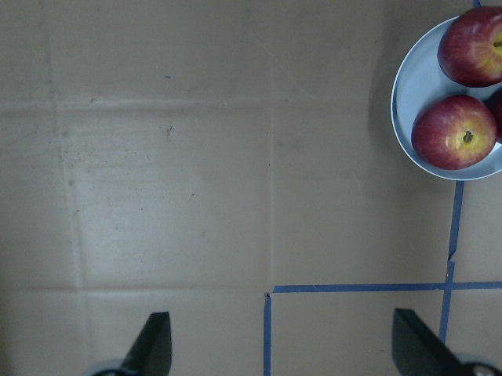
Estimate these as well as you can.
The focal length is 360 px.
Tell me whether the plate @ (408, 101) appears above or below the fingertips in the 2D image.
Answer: The plate @ (408, 101) appears above the fingertips in the 2D image.
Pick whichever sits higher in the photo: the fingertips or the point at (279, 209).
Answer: The point at (279, 209) is higher in the photo.
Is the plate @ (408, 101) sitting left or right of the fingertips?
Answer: From what I can see, right.
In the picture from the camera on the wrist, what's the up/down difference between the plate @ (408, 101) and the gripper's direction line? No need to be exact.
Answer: Roughly 13 cm up.
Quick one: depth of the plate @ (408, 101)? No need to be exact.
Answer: That's 42 cm.
